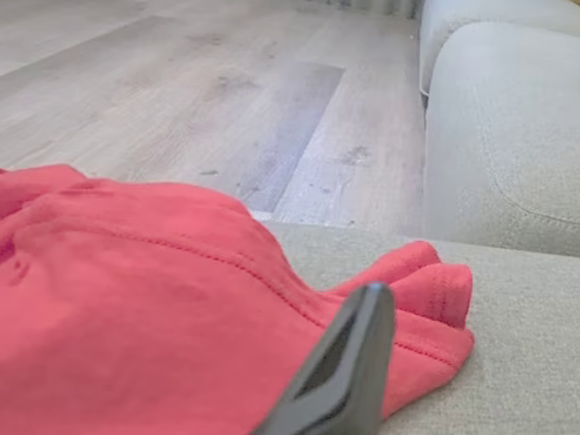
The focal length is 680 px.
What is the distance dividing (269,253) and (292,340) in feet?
0.115

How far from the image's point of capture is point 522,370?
0.280m

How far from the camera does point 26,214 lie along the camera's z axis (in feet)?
0.876

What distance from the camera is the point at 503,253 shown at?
397 mm

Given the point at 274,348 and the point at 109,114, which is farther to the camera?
the point at 109,114

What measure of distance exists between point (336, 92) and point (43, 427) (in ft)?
6.233

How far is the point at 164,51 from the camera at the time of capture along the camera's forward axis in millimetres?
2228

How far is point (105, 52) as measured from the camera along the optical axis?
2134mm

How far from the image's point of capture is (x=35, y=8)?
8.307 ft

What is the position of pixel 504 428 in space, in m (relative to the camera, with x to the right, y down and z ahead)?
(0.079, 0.082, 0.247)

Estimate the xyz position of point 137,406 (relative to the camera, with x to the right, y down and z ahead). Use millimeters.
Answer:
(-43, 56, 219)

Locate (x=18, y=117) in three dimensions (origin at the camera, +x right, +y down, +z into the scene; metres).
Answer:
(-0.520, -0.198, 1.604)

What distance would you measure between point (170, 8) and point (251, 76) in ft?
2.927

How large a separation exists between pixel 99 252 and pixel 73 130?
1397mm

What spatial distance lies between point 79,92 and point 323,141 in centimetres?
56.5

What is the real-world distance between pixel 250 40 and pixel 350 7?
44.05 inches

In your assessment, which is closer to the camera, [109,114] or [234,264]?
[234,264]

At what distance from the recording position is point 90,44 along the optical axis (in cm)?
219.7

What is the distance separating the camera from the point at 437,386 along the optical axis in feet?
0.870

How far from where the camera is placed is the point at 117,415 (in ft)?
0.714
